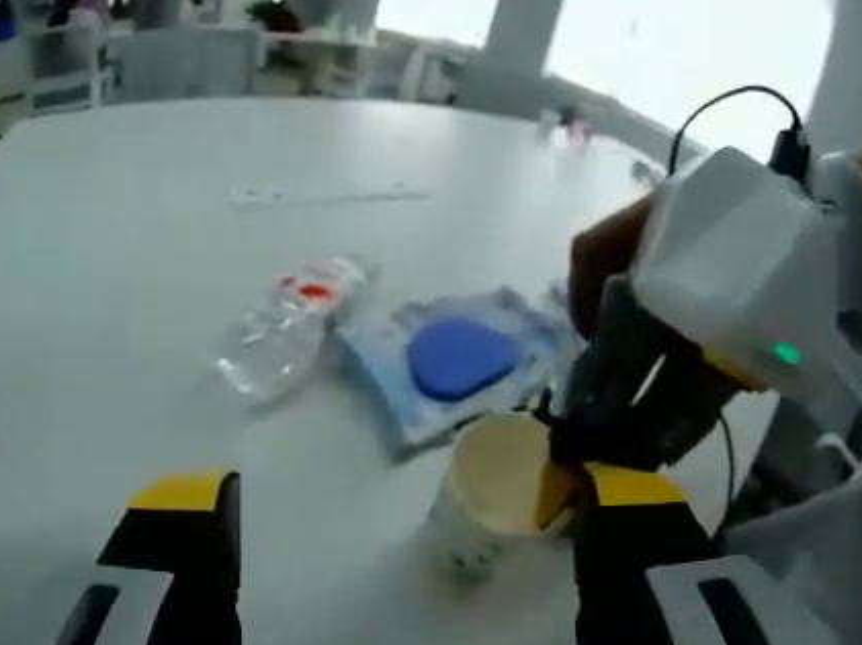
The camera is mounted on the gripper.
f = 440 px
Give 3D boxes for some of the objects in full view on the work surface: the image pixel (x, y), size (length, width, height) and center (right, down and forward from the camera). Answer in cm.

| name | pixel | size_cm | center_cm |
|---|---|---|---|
| clear plastic bottle | [275, 345] | [13.9, 5.2, 5.6] | [-9.3, 0.4, 31.7] |

